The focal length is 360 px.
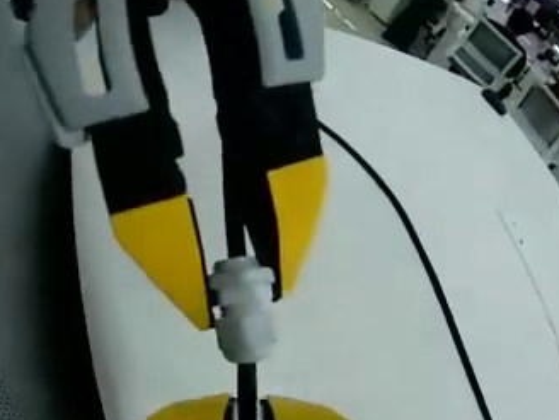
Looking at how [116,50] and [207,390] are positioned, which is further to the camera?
[207,390]

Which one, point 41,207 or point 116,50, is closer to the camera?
point 116,50

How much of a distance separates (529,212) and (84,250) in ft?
2.413

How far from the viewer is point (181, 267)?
0.091 meters

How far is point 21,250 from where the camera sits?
0.197 meters

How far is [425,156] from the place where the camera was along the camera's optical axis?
495mm

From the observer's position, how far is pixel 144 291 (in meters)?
0.222

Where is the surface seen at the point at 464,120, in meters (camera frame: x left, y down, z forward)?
(-0.401, -0.199, 0.693)

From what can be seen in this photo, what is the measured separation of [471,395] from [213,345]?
25.7 cm

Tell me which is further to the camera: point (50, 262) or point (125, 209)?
point (50, 262)

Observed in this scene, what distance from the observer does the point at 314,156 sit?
0.103 metres

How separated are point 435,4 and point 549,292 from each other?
3.848 meters

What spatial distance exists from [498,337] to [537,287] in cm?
19.0

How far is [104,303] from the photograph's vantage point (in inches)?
8.08

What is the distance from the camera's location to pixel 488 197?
0.527 metres

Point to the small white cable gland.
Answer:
(237, 301)

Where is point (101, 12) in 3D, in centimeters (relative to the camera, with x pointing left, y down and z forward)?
(3.9, -4.5, 6.5)

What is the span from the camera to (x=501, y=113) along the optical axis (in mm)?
915
